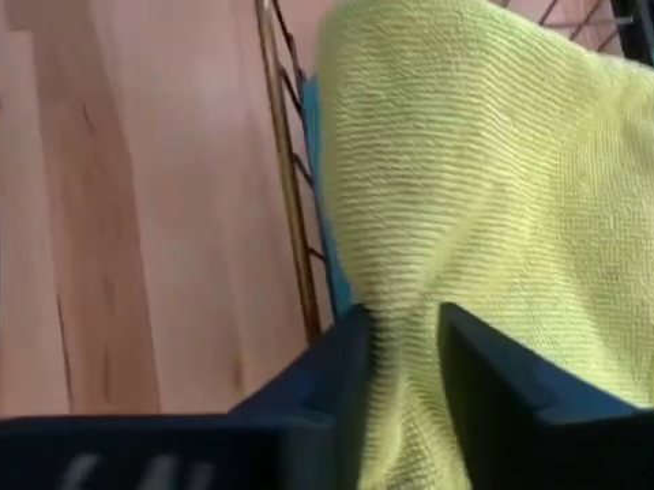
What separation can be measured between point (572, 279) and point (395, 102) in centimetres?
8.3

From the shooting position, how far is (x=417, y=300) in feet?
0.344

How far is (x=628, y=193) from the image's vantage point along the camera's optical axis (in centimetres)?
14.9

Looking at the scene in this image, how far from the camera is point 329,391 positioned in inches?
2.52

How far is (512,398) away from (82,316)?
0.239m

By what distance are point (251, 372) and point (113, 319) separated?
0.254 ft

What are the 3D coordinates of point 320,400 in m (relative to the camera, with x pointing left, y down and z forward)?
(0.001, 0.022, 0.062)

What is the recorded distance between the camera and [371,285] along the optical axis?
0.343ft

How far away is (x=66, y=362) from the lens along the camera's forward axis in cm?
24.0

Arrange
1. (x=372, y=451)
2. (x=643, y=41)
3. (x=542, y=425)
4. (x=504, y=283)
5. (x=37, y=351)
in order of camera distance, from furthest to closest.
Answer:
(x=643, y=41), (x=37, y=351), (x=504, y=283), (x=372, y=451), (x=542, y=425)

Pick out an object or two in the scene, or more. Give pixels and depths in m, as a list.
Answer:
- yellow-green towel (495, 178): 0.120 m

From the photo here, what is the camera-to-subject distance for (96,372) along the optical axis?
24.0 cm

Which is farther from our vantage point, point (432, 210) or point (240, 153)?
point (240, 153)

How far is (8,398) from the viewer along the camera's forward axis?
235mm

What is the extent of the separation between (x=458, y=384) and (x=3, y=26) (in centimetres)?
30.7

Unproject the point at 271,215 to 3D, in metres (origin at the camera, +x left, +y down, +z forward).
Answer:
(0.031, -0.017, 0.257)

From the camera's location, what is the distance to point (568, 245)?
14.0 cm
